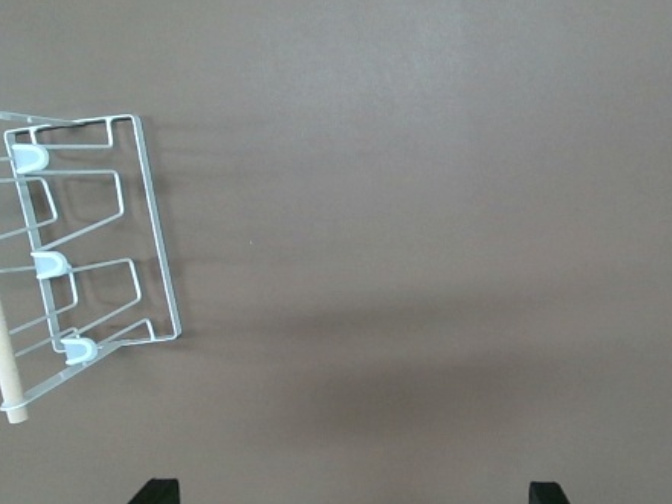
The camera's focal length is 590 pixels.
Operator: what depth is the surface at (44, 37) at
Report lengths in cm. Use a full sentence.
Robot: The surface at (44, 37) lies at roughly 59.9 cm from the camera.
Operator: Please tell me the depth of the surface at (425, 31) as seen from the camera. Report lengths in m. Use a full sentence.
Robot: Along the camera's viewing axis, the surface at (425, 31) is 0.553 m out.
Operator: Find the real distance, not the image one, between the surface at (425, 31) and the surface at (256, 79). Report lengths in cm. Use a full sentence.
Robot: The surface at (425, 31) and the surface at (256, 79) sit about 16.7 cm from each other.
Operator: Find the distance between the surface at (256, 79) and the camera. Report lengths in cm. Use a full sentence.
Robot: Seen from the camera, the surface at (256, 79) lies at a depth of 58.1 cm.
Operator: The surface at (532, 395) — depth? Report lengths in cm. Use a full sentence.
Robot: Along the camera's viewing axis, the surface at (532, 395) is 59.7 cm out.
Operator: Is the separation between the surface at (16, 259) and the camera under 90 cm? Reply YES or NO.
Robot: YES
